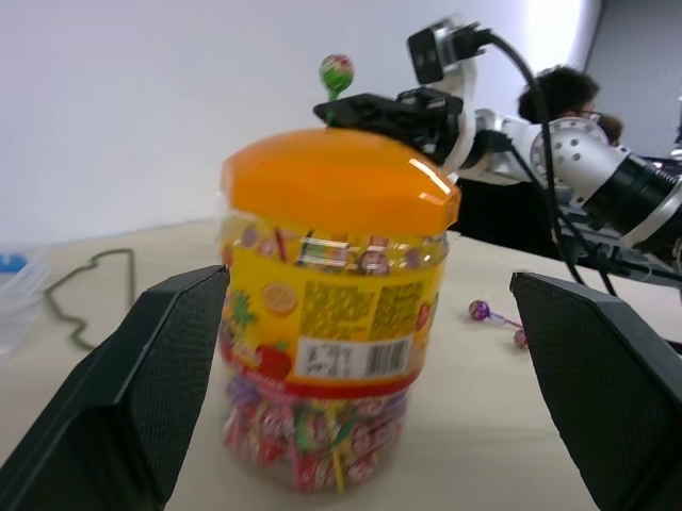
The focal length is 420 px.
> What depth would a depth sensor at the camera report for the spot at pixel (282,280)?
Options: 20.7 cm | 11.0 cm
20.7 cm
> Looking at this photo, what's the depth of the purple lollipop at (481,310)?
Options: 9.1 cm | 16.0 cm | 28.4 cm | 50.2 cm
50.2 cm
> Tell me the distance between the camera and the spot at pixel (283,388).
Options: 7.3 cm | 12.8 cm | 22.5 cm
22.5 cm
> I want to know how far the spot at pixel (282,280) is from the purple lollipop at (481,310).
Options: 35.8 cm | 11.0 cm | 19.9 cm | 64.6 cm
35.8 cm
